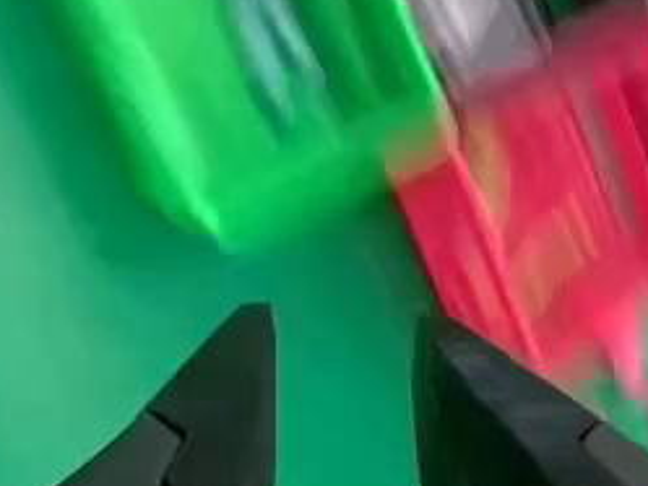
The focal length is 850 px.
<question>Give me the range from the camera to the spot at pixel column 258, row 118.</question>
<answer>0.372 m</answer>
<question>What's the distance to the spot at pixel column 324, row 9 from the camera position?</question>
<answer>0.358 m</answer>
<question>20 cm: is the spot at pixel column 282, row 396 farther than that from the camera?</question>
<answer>yes</answer>
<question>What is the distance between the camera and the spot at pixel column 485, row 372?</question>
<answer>0.087 m</answer>
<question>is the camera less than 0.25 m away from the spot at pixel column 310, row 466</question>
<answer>no</answer>
